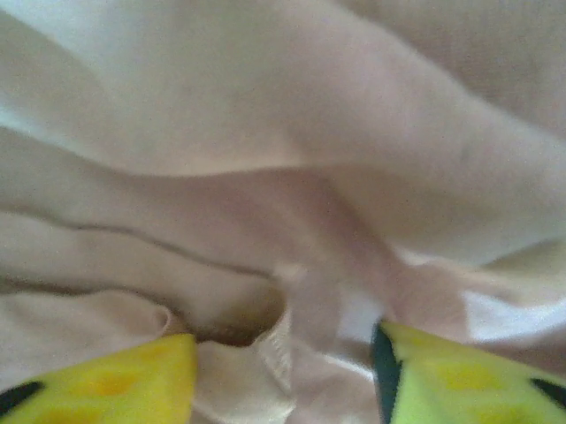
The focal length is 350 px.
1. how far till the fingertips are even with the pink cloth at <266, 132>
About 1.1 centimetres.
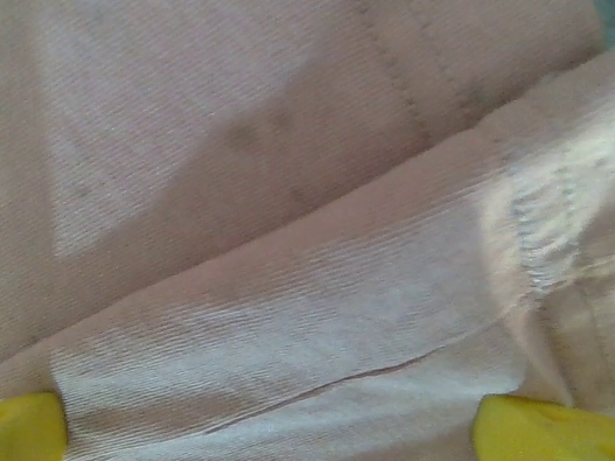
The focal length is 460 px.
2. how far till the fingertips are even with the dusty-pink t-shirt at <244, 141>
About 0.7 centimetres.
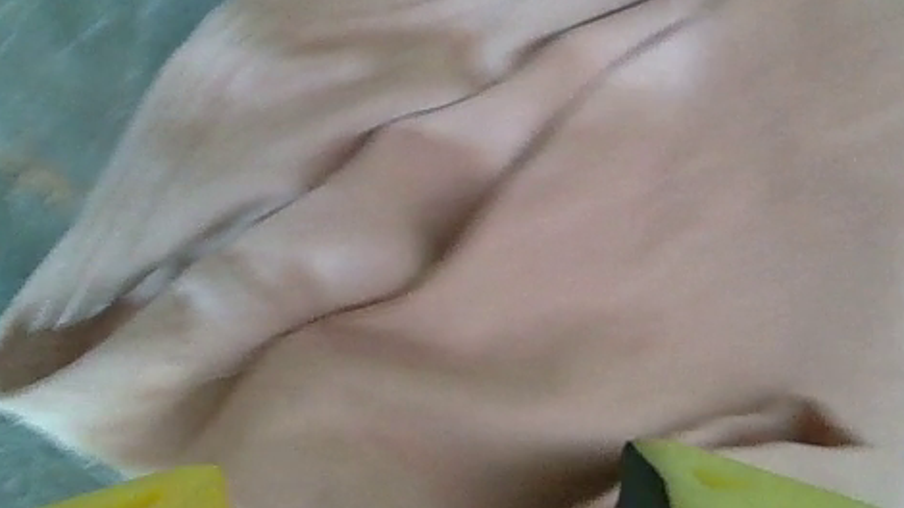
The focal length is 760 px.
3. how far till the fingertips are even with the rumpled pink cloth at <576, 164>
About 8.9 centimetres.
